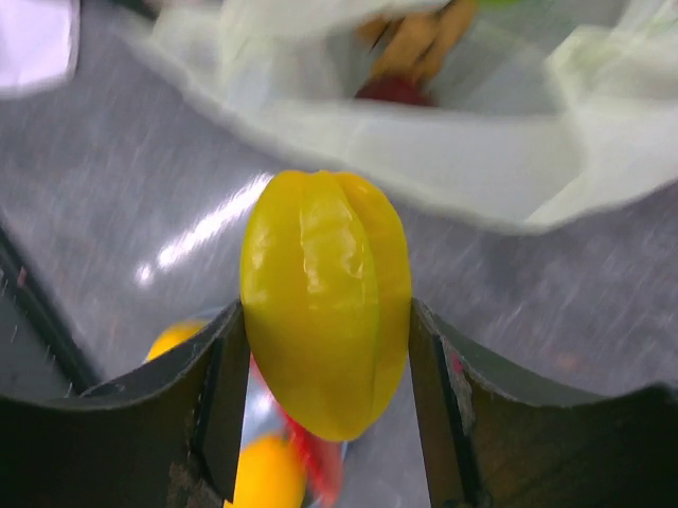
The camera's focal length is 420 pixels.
am i right that the point at (434, 319) is further from camera than the point at (103, 87)
Yes or no?
no
How far is the point at (18, 187) from where the picture was taken (m)? Leave out the unit.
0.414
How far is the point at (594, 265) from me, looking through this camera (m)? Leave out the unit.
0.361
How far from the camera would you say the point at (262, 162) is (m)? Leave out the unit.
0.390
From where this photo was taken, how far away is the point at (626, 205) (m)? Leave out the unit.
0.359
Would the point at (663, 268) be more than 0.2 meters from the camera in this shot? Yes or no?
yes
Report the point-to-point distance between the point at (663, 268) and the point at (103, 87). (Unit: m) Leave out the unit.
0.548
